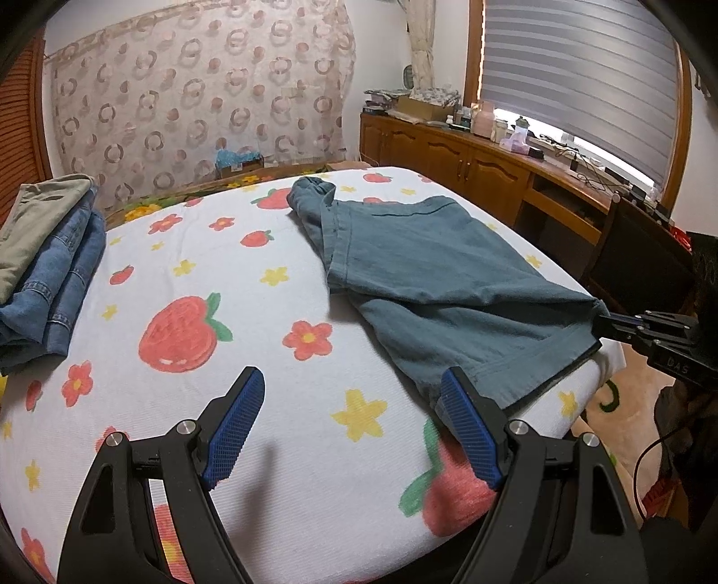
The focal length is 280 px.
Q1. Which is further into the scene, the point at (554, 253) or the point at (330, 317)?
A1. The point at (554, 253) sits farther back.

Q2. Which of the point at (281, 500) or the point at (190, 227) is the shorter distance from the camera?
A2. The point at (281, 500) sits closer.

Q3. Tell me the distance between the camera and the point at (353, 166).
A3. Roughly 54.3 in from the viewpoint.

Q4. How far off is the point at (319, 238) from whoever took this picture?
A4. The point at (319, 238) sits about 10.3 in away.

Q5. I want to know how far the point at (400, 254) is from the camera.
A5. 9.8 in from the camera.

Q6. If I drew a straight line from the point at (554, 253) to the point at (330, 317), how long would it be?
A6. 64.7 in or so.

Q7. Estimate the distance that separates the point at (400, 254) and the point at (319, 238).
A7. It comes to 3.1 in.

